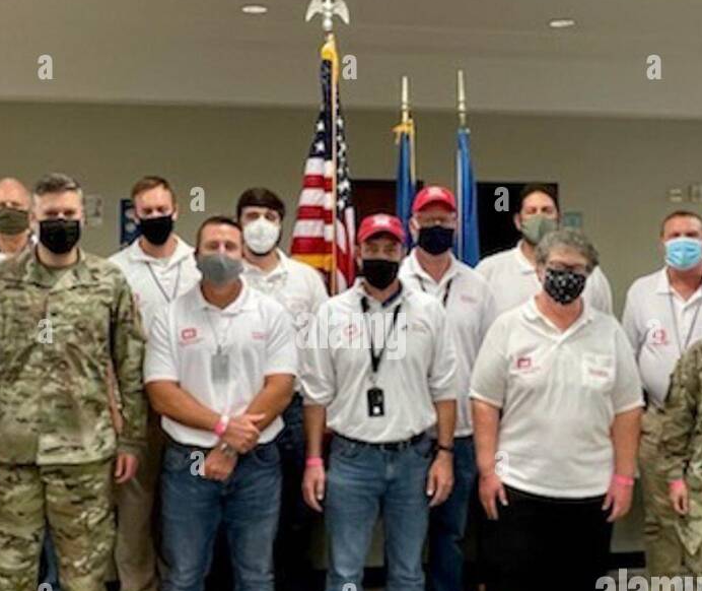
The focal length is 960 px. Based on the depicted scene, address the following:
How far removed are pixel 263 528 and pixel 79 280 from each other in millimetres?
945

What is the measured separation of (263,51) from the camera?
776cm

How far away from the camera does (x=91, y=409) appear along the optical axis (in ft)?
9.27

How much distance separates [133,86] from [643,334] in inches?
200

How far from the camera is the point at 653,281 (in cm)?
382

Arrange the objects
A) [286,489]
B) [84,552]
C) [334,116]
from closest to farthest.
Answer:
[84,552] → [286,489] → [334,116]

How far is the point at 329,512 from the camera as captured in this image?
308 cm

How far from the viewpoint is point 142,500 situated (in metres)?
3.47

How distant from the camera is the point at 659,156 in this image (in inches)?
346

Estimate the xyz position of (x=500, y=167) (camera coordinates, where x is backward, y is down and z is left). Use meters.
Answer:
(-8.57, -1.11, -1.31)

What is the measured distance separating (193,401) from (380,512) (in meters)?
0.76

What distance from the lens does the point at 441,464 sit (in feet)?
10.3

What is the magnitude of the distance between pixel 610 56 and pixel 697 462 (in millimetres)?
5795

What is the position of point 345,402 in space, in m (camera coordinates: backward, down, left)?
(-3.08, 0.35, 0.02)

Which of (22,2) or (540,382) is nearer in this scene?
(540,382)

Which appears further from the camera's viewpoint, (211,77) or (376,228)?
(211,77)

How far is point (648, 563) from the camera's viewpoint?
3.85m

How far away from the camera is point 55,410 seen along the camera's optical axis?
2.78 m

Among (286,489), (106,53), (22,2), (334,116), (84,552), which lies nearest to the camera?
(84,552)

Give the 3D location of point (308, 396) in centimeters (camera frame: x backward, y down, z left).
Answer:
(-311, 33, 14)

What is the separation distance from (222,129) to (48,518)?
574cm

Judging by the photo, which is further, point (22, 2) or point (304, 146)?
point (304, 146)

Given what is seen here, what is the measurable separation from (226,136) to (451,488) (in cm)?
539
